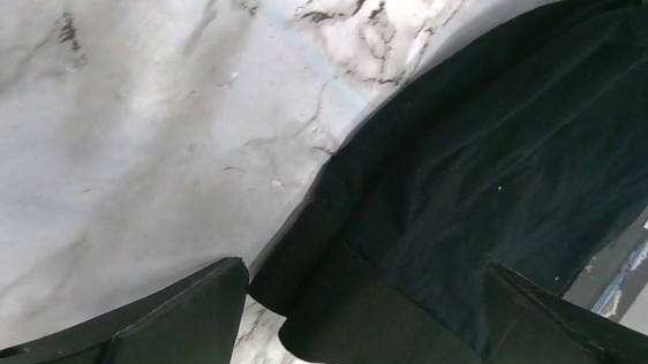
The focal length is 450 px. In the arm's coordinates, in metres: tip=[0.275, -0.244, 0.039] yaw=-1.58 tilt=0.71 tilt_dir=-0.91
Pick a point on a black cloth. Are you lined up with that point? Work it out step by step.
Black cloth: at (534, 143)
Spot straight below the gripper: (319, 245)
Gap right in the image ~ 0.099 m
Gap up in the image ~ 0.025 m
Image right, in the arm's axes = (cos(yaw), sin(yaw)) = (cos(-1.58), sin(-1.58)) = (-0.009, -1.000)
Image up, in the arm's axes = (-sin(yaw), cos(yaw)) = (1.000, -0.009)
Move = gap right * image right + gap up * image up = 0.099 * (-0.009, -1.000) + 0.025 * (1.000, -0.009) = (0.024, -0.099) m
New position = tip + move = (0.275, -0.244) + (0.024, -0.099) = (0.299, -0.343) m
Length of the move = sqrt(0.024**2 + (-0.099)**2) = 0.102 m
Lined up (within 0.02 m)? 0.102 >= 0.02, so no
